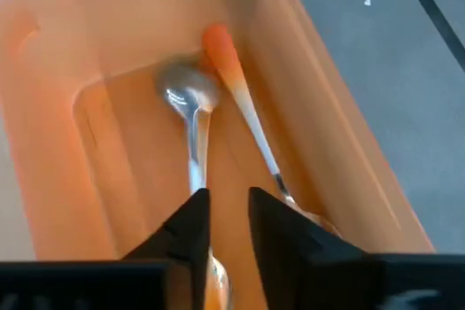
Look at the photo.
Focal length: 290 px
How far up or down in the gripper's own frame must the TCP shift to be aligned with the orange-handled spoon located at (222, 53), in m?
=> The up/down move of the end effector in its own frame that lines it up with the orange-handled spoon located at (222, 53) is 0.050 m up.
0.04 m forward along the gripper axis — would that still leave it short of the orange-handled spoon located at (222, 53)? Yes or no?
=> yes
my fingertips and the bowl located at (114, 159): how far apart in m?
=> Distance from the fingertips to the bowl located at (114, 159): 0.086 m.
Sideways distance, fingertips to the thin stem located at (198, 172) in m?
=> Taken left-right from the claw, the thin stem located at (198, 172) is located 0.014 m to the left.
